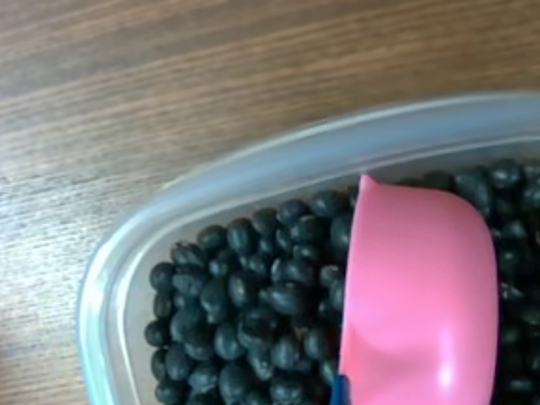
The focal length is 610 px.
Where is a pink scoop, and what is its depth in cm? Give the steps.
Position in the image: (421, 284)
Endpoints: (345, 315), (496, 326)
Size in the image = sqrt((496 - 345)^2 + (326 - 315)^2) = 151 px
Real size ≈ 3.6 cm
Distance from the camera = focal length * real size / size in the image = 610 * 3.6 / 151 = 14.5 cm
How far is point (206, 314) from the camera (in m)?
0.170
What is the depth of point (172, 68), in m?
0.223
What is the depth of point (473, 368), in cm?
13.8
